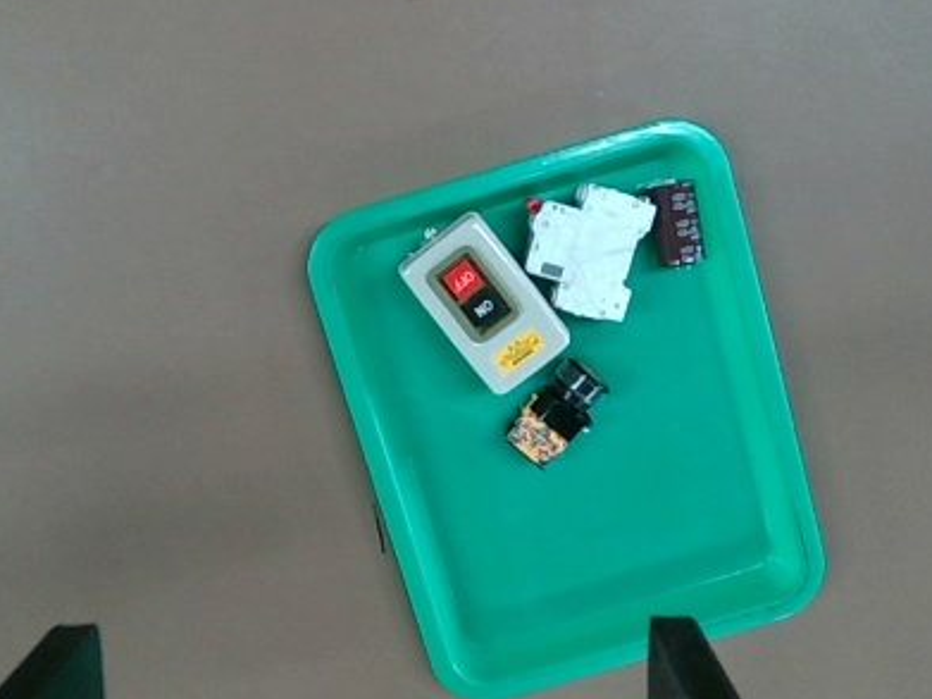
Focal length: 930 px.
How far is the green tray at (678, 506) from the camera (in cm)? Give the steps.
Actual size ≈ 32.5 cm
Edge pixels: (503, 168), (644, 654)
Size in pixels = √((644 − 503)² + (654 − 168)²) = 506 px
Depth = focal length × actual size ÷ size in pixels = 930 × 32.5 ÷ 506 = 59.7 cm
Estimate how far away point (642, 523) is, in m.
0.610
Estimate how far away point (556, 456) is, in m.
0.600
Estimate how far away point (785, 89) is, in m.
0.575
